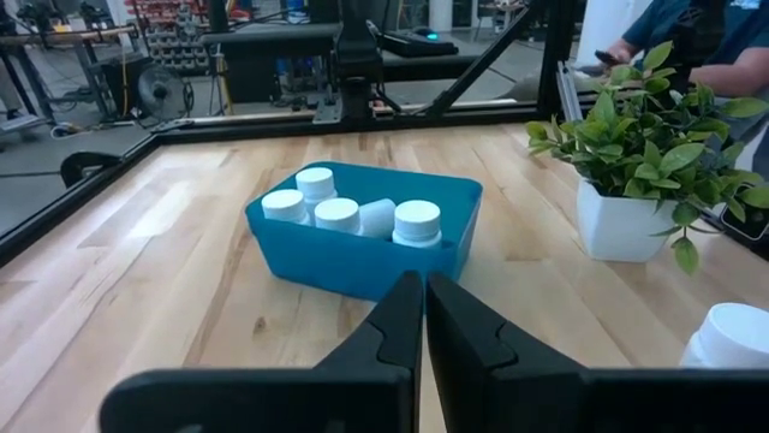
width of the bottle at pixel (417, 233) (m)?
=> 0.035
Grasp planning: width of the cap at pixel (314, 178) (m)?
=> 0.033
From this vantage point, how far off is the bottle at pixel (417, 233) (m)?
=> 0.304
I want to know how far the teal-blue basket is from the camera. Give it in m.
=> 0.325
